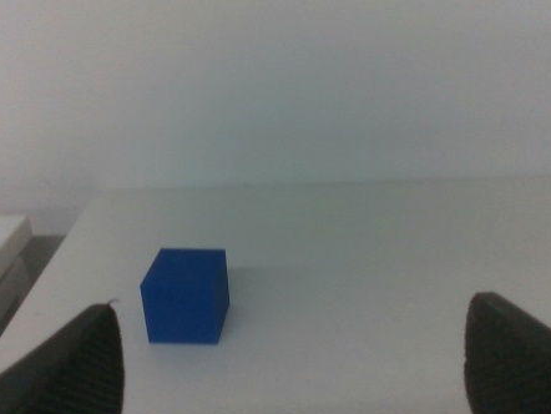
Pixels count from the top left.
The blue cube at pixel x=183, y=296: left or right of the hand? Left.
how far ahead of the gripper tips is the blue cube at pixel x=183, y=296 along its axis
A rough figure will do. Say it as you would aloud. Twenty-four centimetres.
